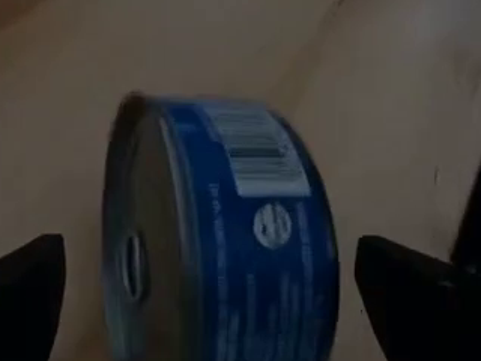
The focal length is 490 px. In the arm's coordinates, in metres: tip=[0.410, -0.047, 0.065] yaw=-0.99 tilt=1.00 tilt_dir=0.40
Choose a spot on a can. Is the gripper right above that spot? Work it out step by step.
Can: at (221, 271)
Where the gripper would land: (218, 260)
Offset right in the image ≈ -0.006 m
Offset up in the image ≈ -0.011 m
Image right, in the arm's axes = (cos(yaw), sin(yaw)) = (cos(-0.99), sin(-0.99)) = (0.549, -0.836)
Image up, in the arm's axes = (-sin(yaw), cos(yaw)) = (0.836, 0.549)
Move = offset right · image right + offset up · image up = -0.006 · (0.549, -0.836) + (-0.011) · (0.836, 0.549) = (-0.012, -0.001) m
Goal = tip + move = (0.410, -0.047) + (-0.012, -0.001) = (0.398, -0.048) m
Distance to move = √((-0.012)² + (-0.001)²) = 0.012 m
Lined up (within 0.02 m)? 0.012 < 0.02, so yes
